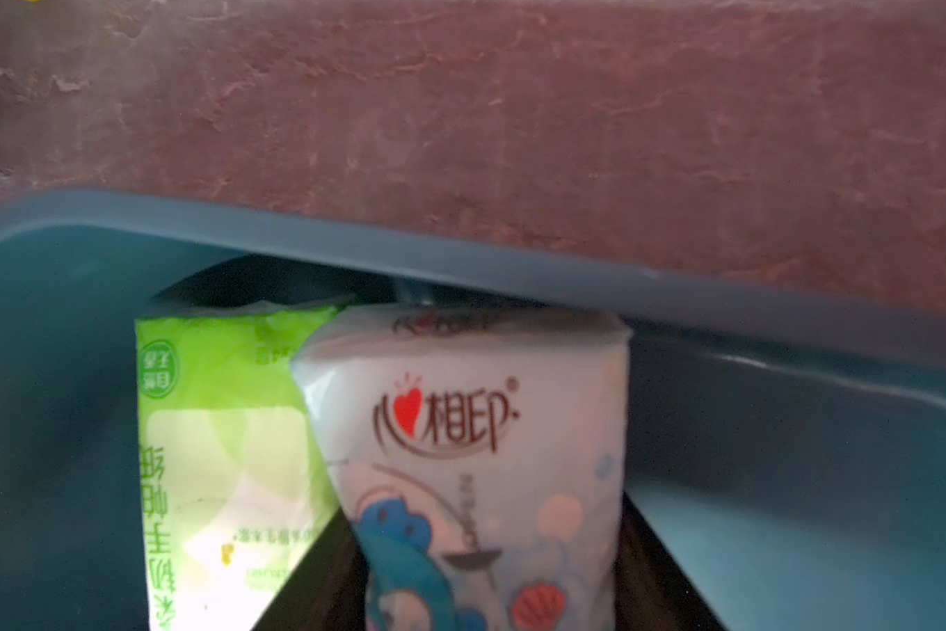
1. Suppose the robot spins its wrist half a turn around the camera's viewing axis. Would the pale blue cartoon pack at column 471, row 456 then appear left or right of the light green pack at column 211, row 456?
left
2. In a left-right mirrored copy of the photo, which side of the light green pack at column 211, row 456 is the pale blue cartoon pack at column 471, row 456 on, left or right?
left
